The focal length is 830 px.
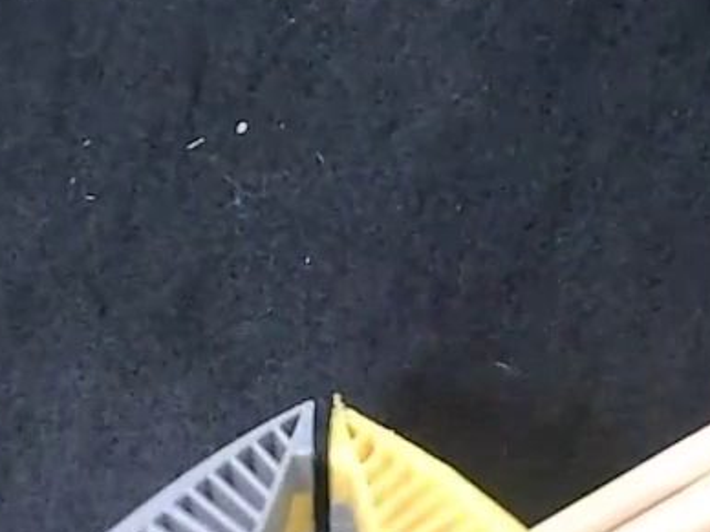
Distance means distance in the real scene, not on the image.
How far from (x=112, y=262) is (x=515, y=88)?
7.7 cm

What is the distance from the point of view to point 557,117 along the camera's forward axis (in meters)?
0.138

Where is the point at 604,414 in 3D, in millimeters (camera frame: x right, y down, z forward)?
(40, 24, 131)

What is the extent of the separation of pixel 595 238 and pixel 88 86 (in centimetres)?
9.5

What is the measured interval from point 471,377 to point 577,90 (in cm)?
5.0

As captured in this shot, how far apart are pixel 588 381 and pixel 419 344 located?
0.028 meters

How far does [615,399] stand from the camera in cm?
13.1

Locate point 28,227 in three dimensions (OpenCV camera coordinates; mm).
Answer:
(-60, -7, 155)

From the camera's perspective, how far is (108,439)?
0.482ft

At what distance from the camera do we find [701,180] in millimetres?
133

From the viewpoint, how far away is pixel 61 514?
14.7 cm

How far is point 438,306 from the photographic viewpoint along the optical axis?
0.454ft

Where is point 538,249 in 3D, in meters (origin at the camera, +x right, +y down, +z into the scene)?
(0.030, -0.003, 0.136)

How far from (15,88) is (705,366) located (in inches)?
5.18

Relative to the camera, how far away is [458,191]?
5.51 inches

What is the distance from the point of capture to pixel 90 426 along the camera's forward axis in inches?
5.82

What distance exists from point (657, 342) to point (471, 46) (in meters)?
0.058

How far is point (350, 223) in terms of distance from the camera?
14.3 centimetres
